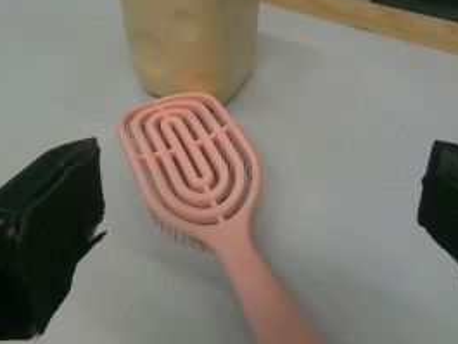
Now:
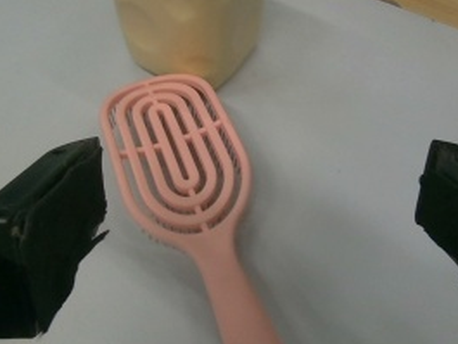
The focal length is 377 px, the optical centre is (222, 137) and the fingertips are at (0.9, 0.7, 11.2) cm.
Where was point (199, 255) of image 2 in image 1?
[218, 244]
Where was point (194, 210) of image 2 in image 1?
[210, 204]
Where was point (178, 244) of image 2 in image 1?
[197, 235]
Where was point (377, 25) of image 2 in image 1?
[359, 48]
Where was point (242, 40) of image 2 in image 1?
[241, 62]
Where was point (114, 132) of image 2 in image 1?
[132, 140]
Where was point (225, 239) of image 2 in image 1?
[241, 229]
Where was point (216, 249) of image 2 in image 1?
[234, 238]
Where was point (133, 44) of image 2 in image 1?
[143, 70]
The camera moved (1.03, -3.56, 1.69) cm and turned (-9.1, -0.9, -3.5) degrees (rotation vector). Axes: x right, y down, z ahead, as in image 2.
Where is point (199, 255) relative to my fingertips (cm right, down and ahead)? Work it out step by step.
Match in image 1: (218, 244)
Lens distortion: small
Without the rotation = (218, 244) rotated by (9.1, 0.9, 3.5) degrees = (219, 181)
Disparity in y = 181 - 255 = -74 px
Pixels from centre = 181 - 137 = 44 px
Depth = (focal length × move down - pixels from centre × move ahead) / disparity = (377 × (-3.56) - 44 × 1.69) / (-74) = (-1342.12 - 74.36) / (-74) = -1416.48 / (-74) = 19.1 cm
Right of the camera = (x - centre x) × depth / focal length = (199 - 222) × 19.1 / 377 = -1.2 cm
Down from the camera = (y - centre y) × depth / focal length = (255 - 137) × 19.1 / 377 = 6.0 cm
From the fingertips = (right, down, depth) - fingertips = (-1.2, 6.0, 19.1) - (0.9, 0.7, 11.2) = (-2.1, 5.3, 7.9) cm
Between the fingers? no
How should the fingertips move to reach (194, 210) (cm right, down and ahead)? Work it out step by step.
Match in image 1: (210, 204)
Lens distortion: small
Without the rotation = (210, 204) rotated by (9.1, 0.9, 3.5) degrees = (214, 143)
Disparity in y = 143 - 210 = -67 px
Pixels from centre = 143 - 137 = 6 px
Depth = (focal length × move down - pixels from centre × move ahead) / disparity = (377 × (-3.56) - 6 × 1.69) / (-67) = (-1342.12 - 10.14) / (-67) = -1352.26 / (-67) = 20.2 cm
Right of the camera = (x - centre x) × depth / focal length = (194 - 222) × 20.2 / 377 = -1.5 cm
Down from the camera = (y - centre y) × depth / focal length = (210 - 137) × 20.2 / 377 = 3.9 cm
From the fingertips = (right, down, depth) - fingertips = (-1.5, 3.9, 20.2) - (0.9, 0.7, 11.2) = (-2.4, 3.2, 9.0) cm
Between the fingers? no
